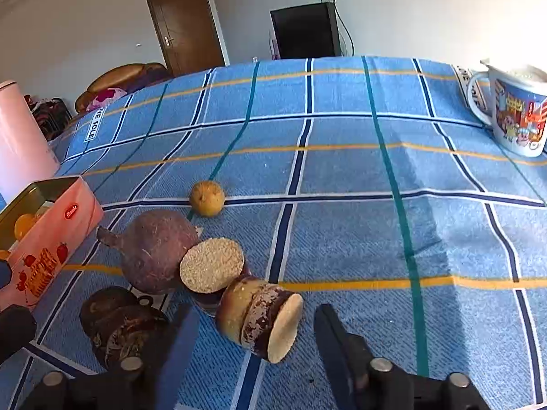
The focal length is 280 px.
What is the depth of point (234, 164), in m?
0.258
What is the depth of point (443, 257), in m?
0.132
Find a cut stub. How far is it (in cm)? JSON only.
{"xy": [262, 325], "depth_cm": 10.5}
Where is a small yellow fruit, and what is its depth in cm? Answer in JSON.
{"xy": [208, 197], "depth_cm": 19.7}
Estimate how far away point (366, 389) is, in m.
0.067
